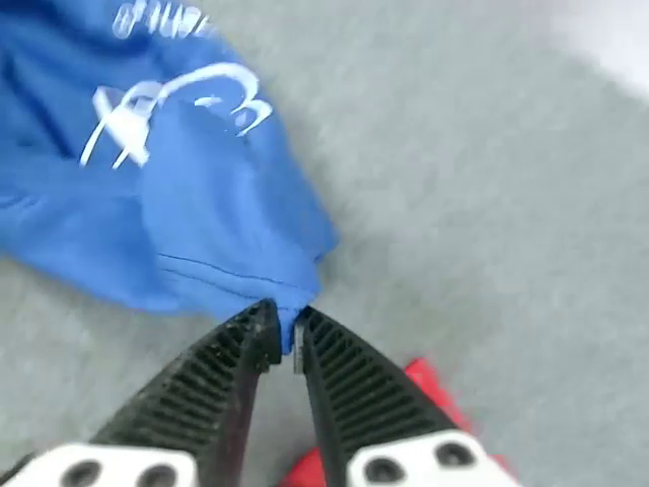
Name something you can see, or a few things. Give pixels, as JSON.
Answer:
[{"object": "blue shirt", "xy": [152, 192]}]

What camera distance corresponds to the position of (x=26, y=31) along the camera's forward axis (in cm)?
27.1

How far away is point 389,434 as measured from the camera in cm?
8.4

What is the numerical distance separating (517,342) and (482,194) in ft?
0.401

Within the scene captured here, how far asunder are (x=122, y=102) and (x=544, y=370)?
368mm

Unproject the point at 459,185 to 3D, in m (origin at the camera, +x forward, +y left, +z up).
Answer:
(0.370, -0.113, 0.042)

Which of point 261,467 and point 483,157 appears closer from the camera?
point 261,467

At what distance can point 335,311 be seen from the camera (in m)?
0.321

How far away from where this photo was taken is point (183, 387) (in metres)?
0.094

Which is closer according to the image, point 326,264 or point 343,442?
point 343,442

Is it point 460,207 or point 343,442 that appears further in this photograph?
point 460,207

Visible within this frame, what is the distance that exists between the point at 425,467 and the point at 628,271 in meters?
0.432

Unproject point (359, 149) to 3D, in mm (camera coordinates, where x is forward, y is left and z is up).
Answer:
(341, -30, 65)

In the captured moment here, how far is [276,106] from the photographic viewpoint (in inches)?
12.76

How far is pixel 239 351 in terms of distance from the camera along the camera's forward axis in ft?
0.357

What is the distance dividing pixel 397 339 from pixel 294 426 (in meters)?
0.094

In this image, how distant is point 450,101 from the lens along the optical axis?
376 millimetres

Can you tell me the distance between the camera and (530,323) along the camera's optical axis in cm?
37.7
